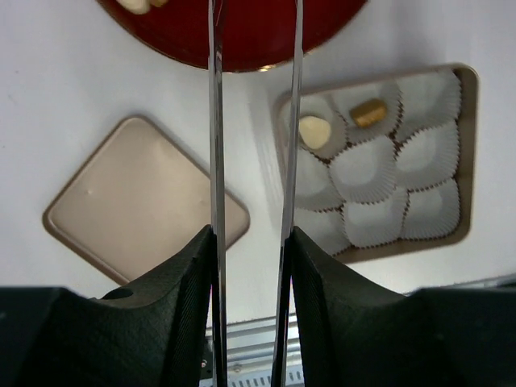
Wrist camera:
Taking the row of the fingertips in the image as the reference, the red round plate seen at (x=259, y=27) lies above it.
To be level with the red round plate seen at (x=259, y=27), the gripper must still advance 9 in.
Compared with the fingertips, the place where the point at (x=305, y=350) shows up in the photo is lower.
